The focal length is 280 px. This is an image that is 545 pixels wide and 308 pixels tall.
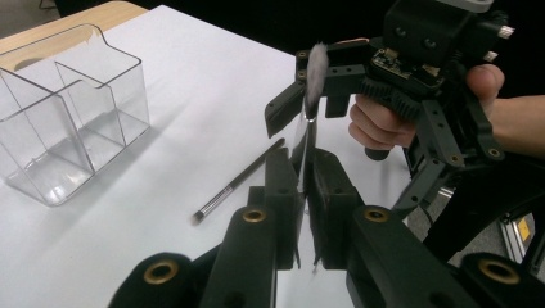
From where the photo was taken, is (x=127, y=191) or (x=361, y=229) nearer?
(x=361, y=229)

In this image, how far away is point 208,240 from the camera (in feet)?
0.818

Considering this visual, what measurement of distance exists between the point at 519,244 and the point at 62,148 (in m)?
1.680

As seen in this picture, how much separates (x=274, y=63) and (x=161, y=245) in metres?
0.343

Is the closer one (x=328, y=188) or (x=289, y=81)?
(x=328, y=188)

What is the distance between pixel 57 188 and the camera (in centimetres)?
23.2

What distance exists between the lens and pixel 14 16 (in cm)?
137.0

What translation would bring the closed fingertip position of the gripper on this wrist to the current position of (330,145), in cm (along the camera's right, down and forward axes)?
(6.6, -1.9, 25.4)

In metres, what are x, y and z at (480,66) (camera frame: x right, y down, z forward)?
(0.135, -0.058, 0.181)

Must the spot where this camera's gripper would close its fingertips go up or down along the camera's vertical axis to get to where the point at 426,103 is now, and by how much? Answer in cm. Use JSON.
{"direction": "up", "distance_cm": 4.1}

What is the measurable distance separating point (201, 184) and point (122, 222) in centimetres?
7.8

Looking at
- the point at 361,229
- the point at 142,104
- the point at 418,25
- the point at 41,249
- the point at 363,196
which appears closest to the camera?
the point at 361,229

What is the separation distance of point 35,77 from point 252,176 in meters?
0.211

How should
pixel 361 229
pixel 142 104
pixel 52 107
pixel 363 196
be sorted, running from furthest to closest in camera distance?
1. pixel 363 196
2. pixel 142 104
3. pixel 52 107
4. pixel 361 229

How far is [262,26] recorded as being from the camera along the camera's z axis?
2.971 feet

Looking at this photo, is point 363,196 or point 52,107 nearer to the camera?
point 52,107

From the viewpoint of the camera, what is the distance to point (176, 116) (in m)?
0.342

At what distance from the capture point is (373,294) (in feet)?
0.217

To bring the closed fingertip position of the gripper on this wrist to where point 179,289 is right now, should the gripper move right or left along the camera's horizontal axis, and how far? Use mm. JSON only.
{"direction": "left", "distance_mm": 27}

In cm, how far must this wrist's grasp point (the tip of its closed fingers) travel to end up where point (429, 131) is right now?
10.3

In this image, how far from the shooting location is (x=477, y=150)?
161 millimetres

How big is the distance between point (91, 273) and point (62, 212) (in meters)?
0.065

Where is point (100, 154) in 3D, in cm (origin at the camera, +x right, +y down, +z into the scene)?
(-16.3, 0.0, 26.2)

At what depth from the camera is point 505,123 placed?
0.271 meters

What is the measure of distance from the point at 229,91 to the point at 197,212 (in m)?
0.198

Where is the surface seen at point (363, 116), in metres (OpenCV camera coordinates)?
(0.075, -0.032, 0.231)

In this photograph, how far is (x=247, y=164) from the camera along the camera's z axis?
0.316m
